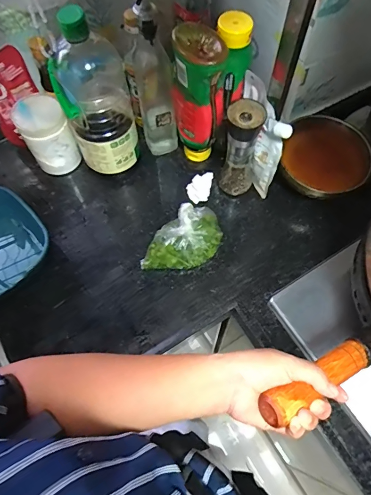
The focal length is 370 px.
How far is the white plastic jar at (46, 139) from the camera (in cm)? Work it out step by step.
Edges: (26, 96), (66, 174)
Real size ≈ 16.0 cm
Apparent size = √((66 - 26)² + (174 - 96)²) = 88 px
Depth = focal length × real size / apparent size = 370 × 16.0 / 88 = 67.3 cm
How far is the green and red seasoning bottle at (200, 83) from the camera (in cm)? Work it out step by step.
Edges: (199, 22), (199, 162)
Real size ≈ 24.0 cm
Apparent size = 162 - 22 = 140 px
Depth = focal length × real size / apparent size = 370 × 24.0 / 140 = 63.4 cm
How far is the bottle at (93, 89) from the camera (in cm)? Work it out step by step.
Edges: (64, 5), (120, 172)
Real size ≈ 27.8 cm
Apparent size = √((120 - 64)² + (172 - 5)²) = 176 px
Depth = focal length × real size / apparent size = 370 × 27.8 / 176 = 58.4 cm
